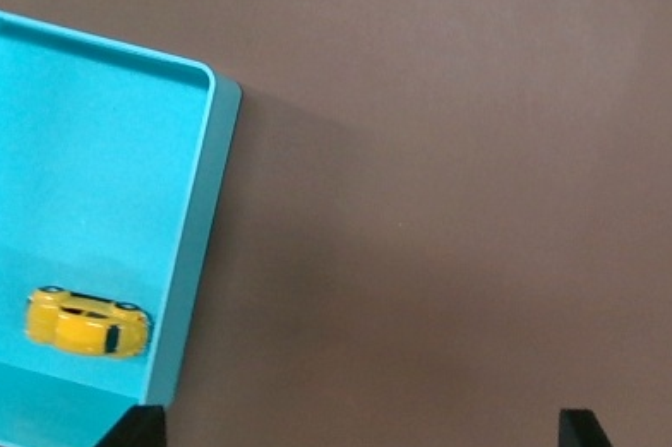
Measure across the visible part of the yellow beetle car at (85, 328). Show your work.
True size ≈ 4.8 cm
Endpoints: (80, 353), (93, 296)
Size in pixels = √((93 − 80)² + (353 − 296)²) = 58 px
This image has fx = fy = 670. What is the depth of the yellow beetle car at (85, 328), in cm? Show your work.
Depth = focal length × true size / size in pixels = 670 × 4.8 / 58 = 55.4 cm
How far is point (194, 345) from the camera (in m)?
0.590
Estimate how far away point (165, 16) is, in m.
0.565
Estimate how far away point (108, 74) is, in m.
0.566
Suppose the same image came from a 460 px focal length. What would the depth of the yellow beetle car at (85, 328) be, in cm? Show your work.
Depth = focal length × true size / size in pixels = 460 × 4.8 / 58 = 38.1 cm
